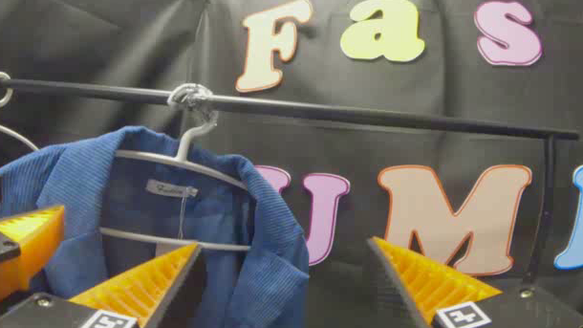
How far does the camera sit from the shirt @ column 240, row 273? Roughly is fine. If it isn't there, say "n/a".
13 inches
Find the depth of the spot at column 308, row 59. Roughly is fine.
34 inches
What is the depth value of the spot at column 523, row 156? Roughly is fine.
21 inches
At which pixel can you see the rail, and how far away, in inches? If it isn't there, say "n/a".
column 334, row 111, 13 inches
